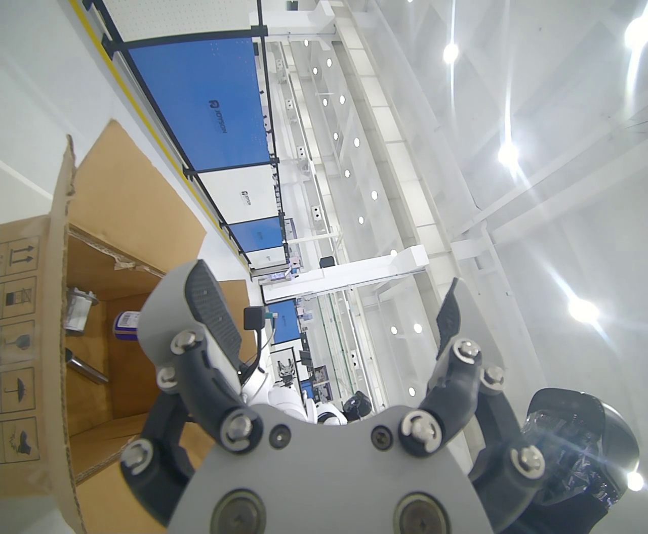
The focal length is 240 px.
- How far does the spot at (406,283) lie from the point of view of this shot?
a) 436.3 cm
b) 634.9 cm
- b
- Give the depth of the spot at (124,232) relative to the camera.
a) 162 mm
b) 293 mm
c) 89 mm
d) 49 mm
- b
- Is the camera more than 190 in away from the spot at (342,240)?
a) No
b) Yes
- b
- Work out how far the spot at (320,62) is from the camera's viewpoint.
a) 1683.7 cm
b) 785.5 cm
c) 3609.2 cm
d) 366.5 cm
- b
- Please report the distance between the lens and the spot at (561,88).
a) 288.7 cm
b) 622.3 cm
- a
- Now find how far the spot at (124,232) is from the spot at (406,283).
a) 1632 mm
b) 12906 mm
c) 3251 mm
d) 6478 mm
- d
